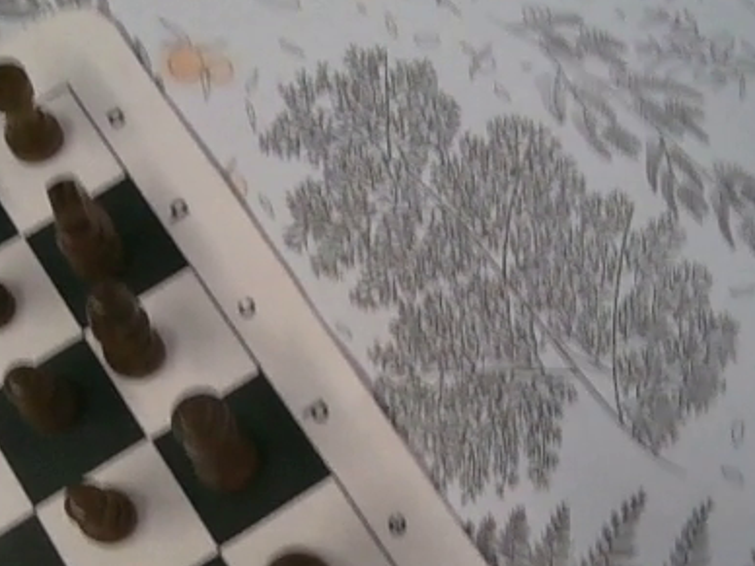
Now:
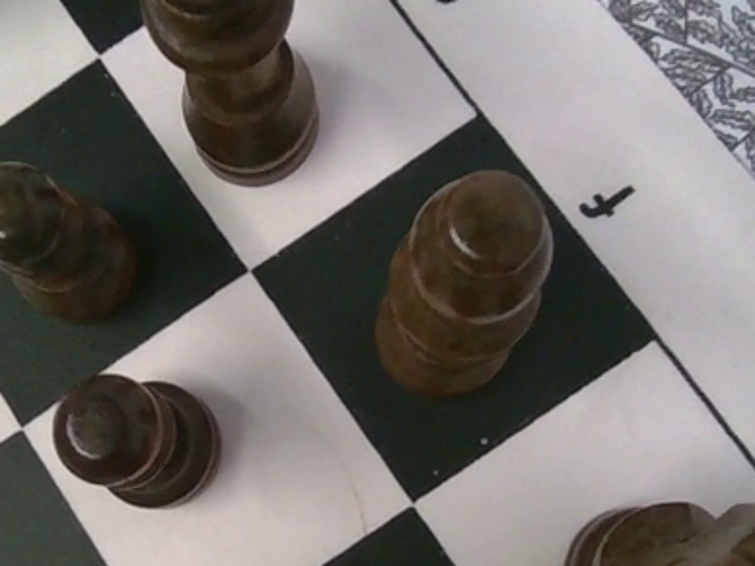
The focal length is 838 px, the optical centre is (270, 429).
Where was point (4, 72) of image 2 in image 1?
[166, 550]
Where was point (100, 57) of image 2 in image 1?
[218, 547]
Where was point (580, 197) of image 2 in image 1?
out of view
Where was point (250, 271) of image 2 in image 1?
out of view
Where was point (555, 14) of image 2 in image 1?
[449, 543]
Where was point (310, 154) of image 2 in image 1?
out of view
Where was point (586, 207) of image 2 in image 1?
out of view
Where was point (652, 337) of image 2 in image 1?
out of view
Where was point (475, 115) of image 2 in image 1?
out of view
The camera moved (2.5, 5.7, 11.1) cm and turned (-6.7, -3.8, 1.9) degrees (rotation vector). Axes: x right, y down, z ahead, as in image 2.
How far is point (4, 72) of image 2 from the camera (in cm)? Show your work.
Same point in image 1: (166, 550)
Lens distortion: small
With the camera's turn undone = (166, 550) rotated by (6.7, 3.8, -1.9) degrees = (225, 453)
Disparity in y = 453 − 72 = 381 px
Pixels from centre = 453 − 429 = 24 px
Depth = (focal length × move down − pixels from centre × move ahead) / disparity = (838 × 5.7 − 24 × 11.1) / 381 = (4776.6 − 266.4) / 381 = 4510.2 / 381 = 11.8 cm
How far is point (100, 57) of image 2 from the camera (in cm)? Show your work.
Same point in image 1: (218, 547)
Lens distortion: small
With the camera's turn undone = (218, 547) rotated by (6.7, 3.8, -1.9) degrees = (276, 449)
Disparity in y = 449 − 57 = 392 px
Pixels from centre = 449 − 429 = 20 px
Depth = (focal length × move down − pixels from centre × move ahead) / disparity = (838 × 5.7 − 20 × 11.1) / 392 = (4776.6 − 222) / 392 = 4554.6 / 392 = 11.6 cm
